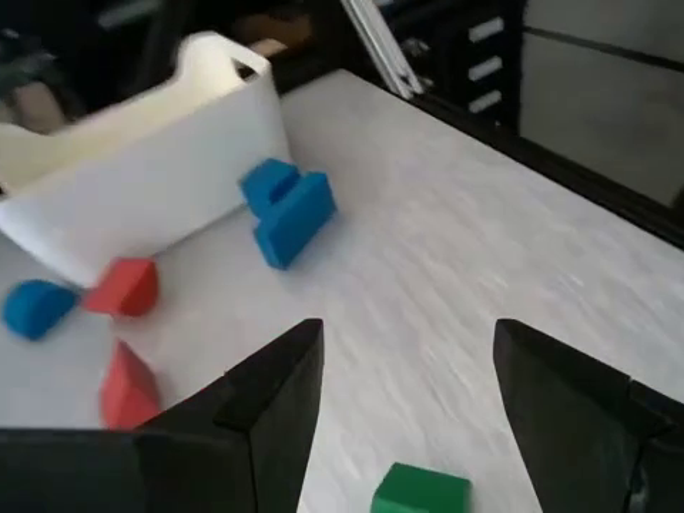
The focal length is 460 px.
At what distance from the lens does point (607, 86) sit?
5.795 feet

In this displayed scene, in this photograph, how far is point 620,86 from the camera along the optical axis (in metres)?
1.745

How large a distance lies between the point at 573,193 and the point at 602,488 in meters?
0.245

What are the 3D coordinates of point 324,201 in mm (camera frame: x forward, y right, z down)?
(296, -11, -35)

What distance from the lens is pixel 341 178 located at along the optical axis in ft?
1.106

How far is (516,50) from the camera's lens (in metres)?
0.540

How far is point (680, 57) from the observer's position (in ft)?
5.764

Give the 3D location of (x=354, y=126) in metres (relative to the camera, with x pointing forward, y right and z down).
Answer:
(0.387, 0.010, -0.109)

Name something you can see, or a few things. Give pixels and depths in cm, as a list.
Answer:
- green block [421, 489]: 16.1 cm

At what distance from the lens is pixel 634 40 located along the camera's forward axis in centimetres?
192.6

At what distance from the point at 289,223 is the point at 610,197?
0.613 ft

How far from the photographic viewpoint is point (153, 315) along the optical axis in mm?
280

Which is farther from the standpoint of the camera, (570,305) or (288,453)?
(570,305)

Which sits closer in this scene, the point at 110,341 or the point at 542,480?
the point at 542,480

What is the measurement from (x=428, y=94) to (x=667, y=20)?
225.8 centimetres

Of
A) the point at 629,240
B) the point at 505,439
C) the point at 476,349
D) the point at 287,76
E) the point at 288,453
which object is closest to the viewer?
the point at 288,453

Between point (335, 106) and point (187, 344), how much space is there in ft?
0.846

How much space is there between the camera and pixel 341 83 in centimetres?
45.0
